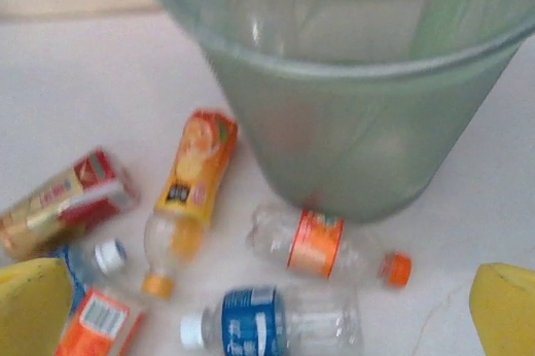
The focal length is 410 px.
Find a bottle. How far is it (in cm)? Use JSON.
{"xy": [306, 241], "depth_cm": 37.6}
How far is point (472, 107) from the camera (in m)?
0.270
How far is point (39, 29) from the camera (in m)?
0.682
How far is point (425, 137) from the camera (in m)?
0.268
